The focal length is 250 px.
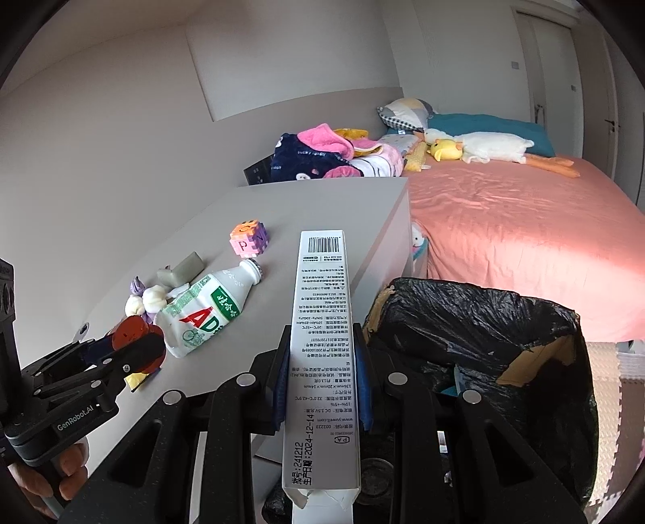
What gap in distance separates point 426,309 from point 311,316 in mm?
289

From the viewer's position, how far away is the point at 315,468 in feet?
0.218

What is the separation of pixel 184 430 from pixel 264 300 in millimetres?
212

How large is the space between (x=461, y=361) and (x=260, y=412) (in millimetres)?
415

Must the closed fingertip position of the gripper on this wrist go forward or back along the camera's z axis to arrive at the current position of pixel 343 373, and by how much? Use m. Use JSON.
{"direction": "back", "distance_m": 0.037}

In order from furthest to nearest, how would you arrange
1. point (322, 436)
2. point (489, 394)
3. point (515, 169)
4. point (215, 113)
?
point (515, 169), point (215, 113), point (489, 394), point (322, 436)

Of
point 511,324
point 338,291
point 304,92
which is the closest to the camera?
point 338,291

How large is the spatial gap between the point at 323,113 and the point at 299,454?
48.00 inches

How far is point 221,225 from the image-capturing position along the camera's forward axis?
467 millimetres

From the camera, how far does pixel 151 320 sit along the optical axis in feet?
0.893

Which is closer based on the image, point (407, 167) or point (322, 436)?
point (322, 436)

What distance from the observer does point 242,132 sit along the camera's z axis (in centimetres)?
64.6

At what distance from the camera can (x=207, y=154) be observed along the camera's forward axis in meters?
0.566

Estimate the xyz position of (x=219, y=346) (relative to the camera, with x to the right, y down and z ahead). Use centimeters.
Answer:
(-10.5, 7.6, 22.7)

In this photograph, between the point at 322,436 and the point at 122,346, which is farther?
the point at 122,346

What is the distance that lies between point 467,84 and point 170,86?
2.854m

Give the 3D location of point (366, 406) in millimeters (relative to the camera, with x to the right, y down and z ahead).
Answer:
(14, 43, 70)

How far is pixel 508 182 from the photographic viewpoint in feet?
2.973

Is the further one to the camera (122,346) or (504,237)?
(504,237)

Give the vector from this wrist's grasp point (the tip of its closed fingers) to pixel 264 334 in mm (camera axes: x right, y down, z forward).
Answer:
(-58, 25, 99)

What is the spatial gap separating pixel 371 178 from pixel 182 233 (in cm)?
44.3

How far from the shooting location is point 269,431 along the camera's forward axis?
0.065 metres

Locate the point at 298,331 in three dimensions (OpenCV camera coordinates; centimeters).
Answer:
(-1.1, 2.6, 10.5)

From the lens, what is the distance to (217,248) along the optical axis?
39.3cm

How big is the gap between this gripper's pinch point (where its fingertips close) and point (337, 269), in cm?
3.8

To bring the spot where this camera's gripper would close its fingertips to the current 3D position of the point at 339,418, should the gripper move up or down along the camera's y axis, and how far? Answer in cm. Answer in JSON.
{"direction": "down", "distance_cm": 1.8}

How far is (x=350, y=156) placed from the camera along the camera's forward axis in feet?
2.241
